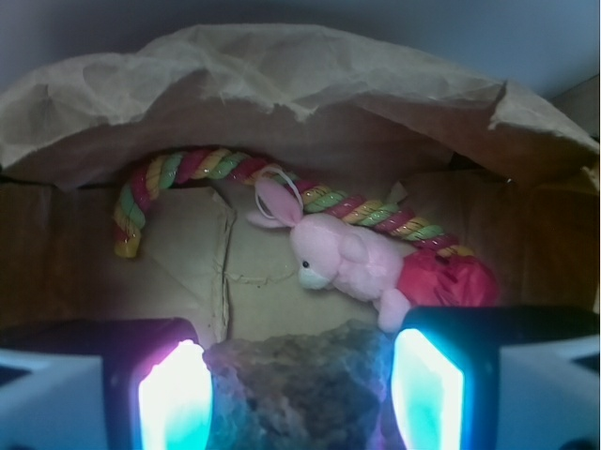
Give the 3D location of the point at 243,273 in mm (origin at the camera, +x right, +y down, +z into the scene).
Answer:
(-27, 30, 204)

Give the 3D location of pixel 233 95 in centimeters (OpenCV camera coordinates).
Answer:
(-1.7, -4.2, 9.8)

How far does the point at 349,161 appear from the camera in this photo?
20.9 cm

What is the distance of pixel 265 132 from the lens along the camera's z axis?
191 mm

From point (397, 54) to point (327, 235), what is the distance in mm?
99

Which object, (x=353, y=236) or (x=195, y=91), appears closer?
(x=195, y=91)

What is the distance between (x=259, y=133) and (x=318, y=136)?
0.037 metres

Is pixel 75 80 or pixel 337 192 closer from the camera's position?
pixel 75 80

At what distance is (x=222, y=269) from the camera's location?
0.665ft

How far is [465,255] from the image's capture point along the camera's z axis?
186 millimetres

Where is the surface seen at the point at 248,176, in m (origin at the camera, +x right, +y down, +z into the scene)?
(-0.023, -0.032, 0.195)

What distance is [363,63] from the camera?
4.08 inches

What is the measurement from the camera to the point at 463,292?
171 millimetres

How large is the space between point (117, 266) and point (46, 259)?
0.041 metres

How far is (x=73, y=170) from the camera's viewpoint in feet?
0.562

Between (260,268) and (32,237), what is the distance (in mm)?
135

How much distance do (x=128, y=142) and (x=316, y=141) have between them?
112mm

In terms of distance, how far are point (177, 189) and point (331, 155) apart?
0.104 meters

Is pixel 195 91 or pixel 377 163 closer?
pixel 195 91

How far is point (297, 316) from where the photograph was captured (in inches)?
8.02

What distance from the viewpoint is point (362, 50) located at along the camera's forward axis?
104mm
